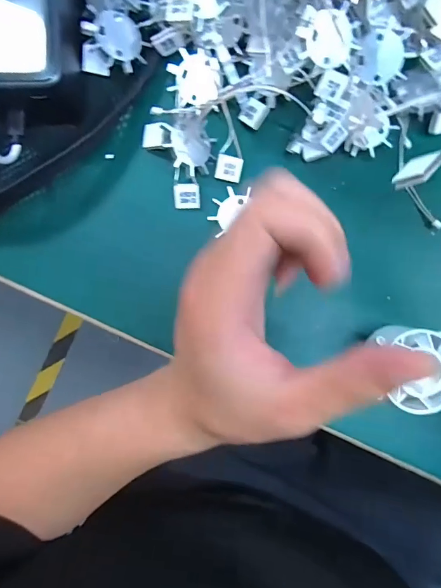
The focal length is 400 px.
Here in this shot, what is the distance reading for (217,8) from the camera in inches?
9.52

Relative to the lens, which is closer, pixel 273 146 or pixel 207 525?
pixel 273 146

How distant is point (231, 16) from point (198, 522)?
38.3 cm

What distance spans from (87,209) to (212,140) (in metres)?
0.098

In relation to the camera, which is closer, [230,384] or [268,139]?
[230,384]

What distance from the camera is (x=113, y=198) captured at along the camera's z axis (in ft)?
0.902

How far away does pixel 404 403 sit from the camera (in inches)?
9.51

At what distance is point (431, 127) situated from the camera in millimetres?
262

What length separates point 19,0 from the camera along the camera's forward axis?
24.2cm

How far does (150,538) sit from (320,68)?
0.355 metres

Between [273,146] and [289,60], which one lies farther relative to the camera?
[273,146]

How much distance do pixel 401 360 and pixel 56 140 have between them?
0.792 ft

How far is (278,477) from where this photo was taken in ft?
1.316

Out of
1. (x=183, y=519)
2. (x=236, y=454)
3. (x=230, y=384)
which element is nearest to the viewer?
(x=230, y=384)

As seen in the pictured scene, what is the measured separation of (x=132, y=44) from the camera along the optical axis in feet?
0.832

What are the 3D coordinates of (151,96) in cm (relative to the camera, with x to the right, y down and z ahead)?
(-4.5, -13.1, 26.7)

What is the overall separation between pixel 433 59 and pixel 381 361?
210 millimetres

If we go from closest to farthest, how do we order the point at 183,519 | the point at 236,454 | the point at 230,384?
the point at 230,384 → the point at 183,519 → the point at 236,454

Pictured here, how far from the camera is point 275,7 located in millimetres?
235

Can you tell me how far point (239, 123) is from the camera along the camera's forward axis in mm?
267

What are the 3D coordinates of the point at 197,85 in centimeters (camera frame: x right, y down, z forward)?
(-1.5, -13.6, 26.0)

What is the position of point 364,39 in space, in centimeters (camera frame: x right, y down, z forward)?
(8.7, -15.4, 24.1)

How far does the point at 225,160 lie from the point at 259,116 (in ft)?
0.115
